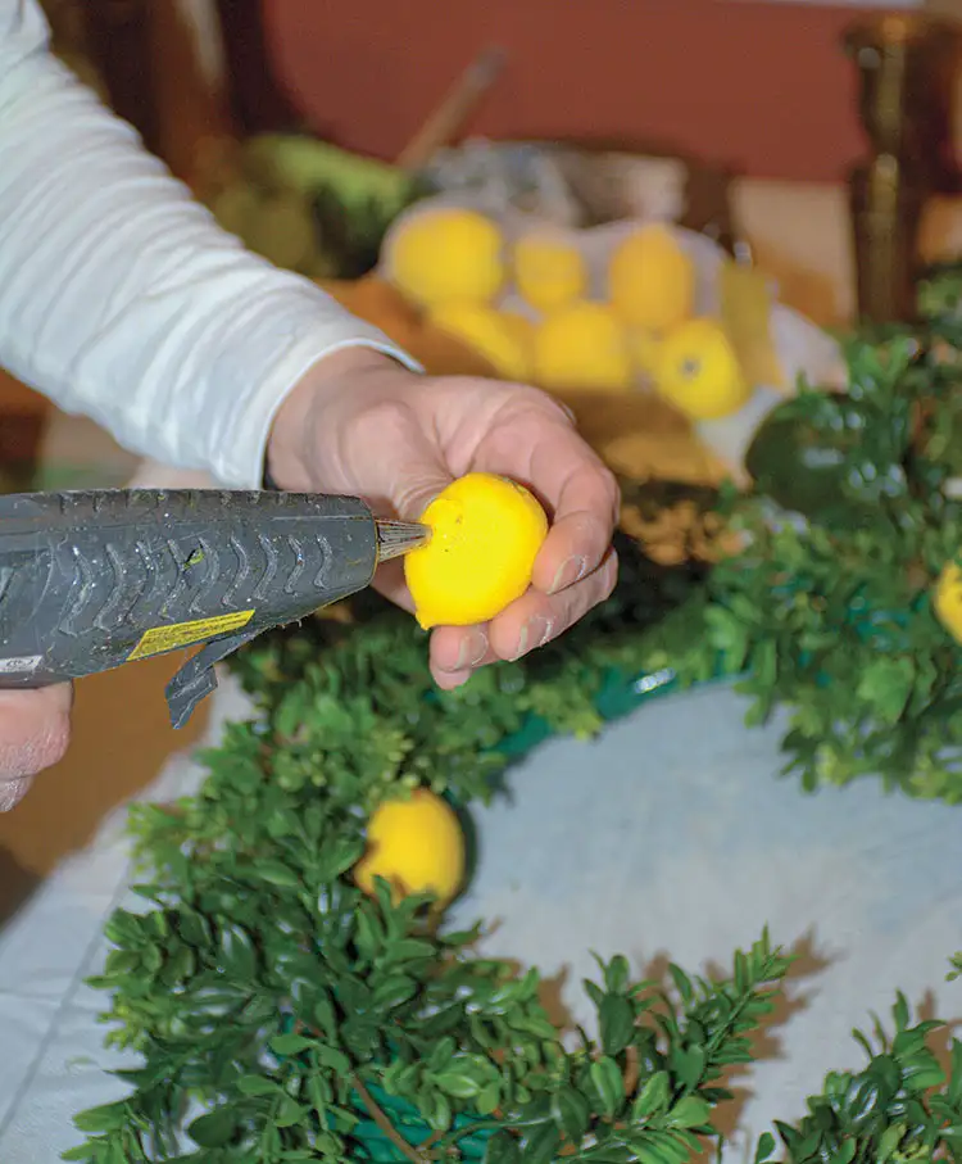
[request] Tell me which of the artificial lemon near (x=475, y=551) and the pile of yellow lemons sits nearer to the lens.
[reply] The artificial lemon.
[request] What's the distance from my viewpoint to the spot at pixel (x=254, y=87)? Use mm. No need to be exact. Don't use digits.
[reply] One thousand three hundred ninety-one millimetres.
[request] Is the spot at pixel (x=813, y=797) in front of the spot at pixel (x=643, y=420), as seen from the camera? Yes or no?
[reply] Yes.
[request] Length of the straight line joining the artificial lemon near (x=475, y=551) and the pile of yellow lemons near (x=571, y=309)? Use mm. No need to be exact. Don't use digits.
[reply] Four hundred twenty millimetres.
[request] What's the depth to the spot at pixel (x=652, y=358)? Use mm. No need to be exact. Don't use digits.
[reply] One thousand nine millimetres.
